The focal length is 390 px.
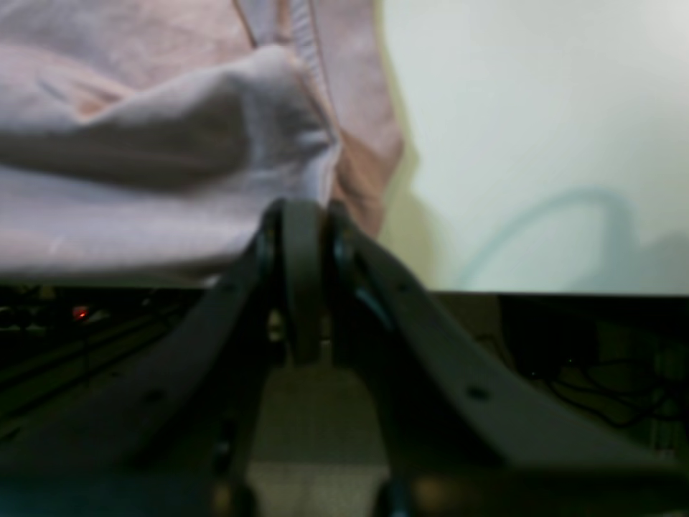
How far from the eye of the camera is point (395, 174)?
150 millimetres

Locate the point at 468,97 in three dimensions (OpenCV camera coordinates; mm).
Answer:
(45, -59, 148)

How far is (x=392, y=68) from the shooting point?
150mm

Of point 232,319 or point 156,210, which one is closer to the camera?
point 232,319

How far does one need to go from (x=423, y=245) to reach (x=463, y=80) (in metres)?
0.063

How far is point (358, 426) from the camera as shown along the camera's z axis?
885 mm

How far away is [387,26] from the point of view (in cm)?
15.1

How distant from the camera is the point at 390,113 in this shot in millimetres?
146

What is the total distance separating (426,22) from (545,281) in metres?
0.106

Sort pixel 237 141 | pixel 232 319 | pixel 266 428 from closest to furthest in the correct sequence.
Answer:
pixel 232 319
pixel 237 141
pixel 266 428

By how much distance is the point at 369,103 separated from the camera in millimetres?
144

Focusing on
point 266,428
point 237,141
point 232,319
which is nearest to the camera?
point 232,319

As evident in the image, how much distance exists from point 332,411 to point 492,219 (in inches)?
32.21

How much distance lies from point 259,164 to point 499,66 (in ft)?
0.312

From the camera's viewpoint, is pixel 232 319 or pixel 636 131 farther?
pixel 636 131

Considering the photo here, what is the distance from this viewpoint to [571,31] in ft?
0.483

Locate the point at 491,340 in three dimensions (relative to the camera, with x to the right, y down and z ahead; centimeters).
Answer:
(32.0, 18.0, 88.3)

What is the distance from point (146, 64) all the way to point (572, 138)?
16.1cm

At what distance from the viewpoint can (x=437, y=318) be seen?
0.245 feet

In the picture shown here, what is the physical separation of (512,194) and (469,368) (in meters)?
0.104

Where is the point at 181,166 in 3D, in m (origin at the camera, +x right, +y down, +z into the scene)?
(-0.059, -0.034, 0.140)

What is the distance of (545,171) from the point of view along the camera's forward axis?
150mm

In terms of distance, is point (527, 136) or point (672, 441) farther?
point (672, 441)
